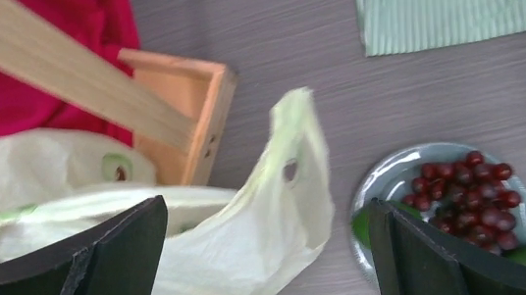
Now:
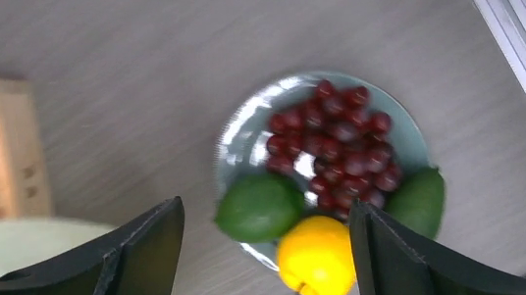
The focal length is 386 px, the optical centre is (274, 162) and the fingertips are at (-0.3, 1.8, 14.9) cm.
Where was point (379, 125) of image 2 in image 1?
[511, 200]
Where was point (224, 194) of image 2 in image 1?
[360, 208]
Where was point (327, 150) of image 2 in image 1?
[466, 201]
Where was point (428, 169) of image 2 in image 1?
out of view
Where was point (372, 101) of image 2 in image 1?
[510, 181]
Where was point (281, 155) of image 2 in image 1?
[422, 194]
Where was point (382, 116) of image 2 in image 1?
[516, 194]
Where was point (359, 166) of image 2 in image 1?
[492, 218]
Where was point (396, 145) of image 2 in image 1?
[519, 221]
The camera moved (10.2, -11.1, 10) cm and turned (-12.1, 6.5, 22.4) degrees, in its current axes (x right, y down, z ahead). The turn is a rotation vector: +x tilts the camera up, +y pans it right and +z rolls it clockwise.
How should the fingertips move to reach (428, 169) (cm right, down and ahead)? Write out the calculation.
In image 1: out of view, so can't triangulate
Depth: about 33.9 cm
Right of the camera = (x - centre x) * depth / focal length = (428 - 274) * 33.9 / 386 = 13.5 cm
Down from the camera = (y - centre y) * depth / focal length = (169 - 162) * 33.9 / 386 = 0.6 cm
From the fingertips = (right, down, depth) - fingertips = (13.5, 0.6, 33.9) - (-0.3, 1.8, 14.9) = (13.8, -1.2, 19.0) cm
Between the fingers? no
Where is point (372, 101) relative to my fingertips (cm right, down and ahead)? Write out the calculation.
In image 1: (510, 181)
Lens distortion: small
With the camera's turn undone = (510, 181) rotated by (12.1, -6.5, -22.4) degrees = (436, 21)
Disparity in y = 21 - 101 = -80 px
Pixels from centre = 21 - 162 = -141 px
Depth = (focal length * move down - pixels from centre * move ahead) / disparity = (386 * (-11.1) - (-141) * 10) / (-80) = (-4284.6 - (-1410)) / (-80) = -2874.6 / (-80) = 35.9 cm
Right of the camera = (x - centre x) * depth / focal length = (372 - 274) * 35.9 / 386 = 9.1 cm
Down from the camera = (y - centre y) * depth / focal length = (101 - 162) * 35.9 / 386 = -5.7 cm
From the fingertips = (right, down, depth) - fingertips = (9.1, -5.7, 35.9) - (-0.3, 1.8, 14.9) = (9.4, -7.5, 21.0) cm
Between the fingers? no
